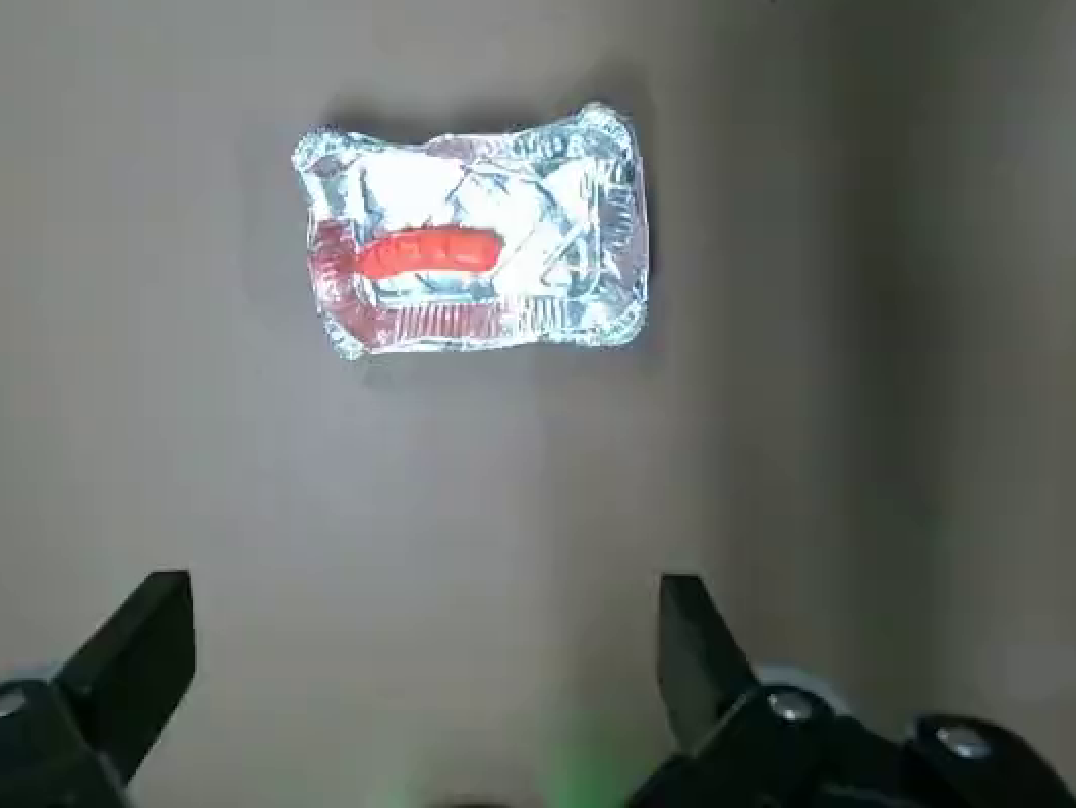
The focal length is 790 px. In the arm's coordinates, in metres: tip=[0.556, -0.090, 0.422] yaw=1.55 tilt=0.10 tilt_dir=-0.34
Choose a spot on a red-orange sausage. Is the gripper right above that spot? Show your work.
Red-orange sausage: at (444, 247)
Spot straight below the gripper: (490, 271)
Gap right in the image ≈ -0.032 m
Gap up in the image ≈ 0.018 m
Image right, in the arm's axes = (cos(yaw), sin(yaw)) = (cos(1.55), sin(1.55)) = (0.021, 1.000)
Image up, in the arm's axes = (-sin(yaw), cos(yaw)) = (-1.000, 0.021)
Move = gap right · image right + gap up · image up = -0.032 · (0.021, 1.000) + 0.018 · (-1.000, 0.021) = (-0.019, -0.032) m
New position = tip + move = (0.556, -0.090) + (-0.019, -0.032) = (0.537, -0.122) m
Length of the move = √((-0.019)² + (-0.032)²) = 0.037 m
Lined up (within 0.02 m)? 0.037 ≥ 0.02, so no
